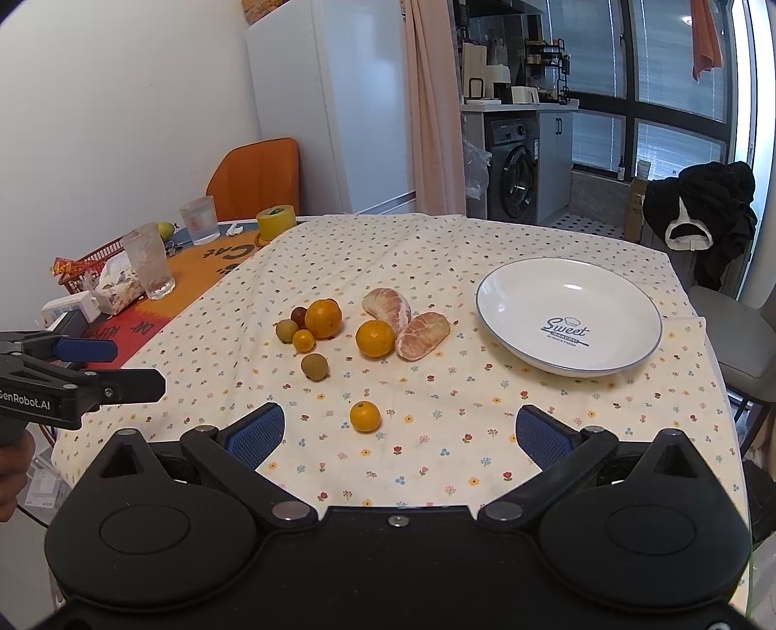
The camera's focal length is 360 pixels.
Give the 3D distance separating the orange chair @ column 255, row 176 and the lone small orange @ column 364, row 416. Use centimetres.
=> ~125.4cm
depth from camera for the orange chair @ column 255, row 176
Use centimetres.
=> ~123.2cm
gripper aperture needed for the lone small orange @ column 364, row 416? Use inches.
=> ~1.0in
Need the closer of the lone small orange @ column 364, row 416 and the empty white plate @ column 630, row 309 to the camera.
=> The lone small orange
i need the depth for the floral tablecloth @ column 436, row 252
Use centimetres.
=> ~55.4cm
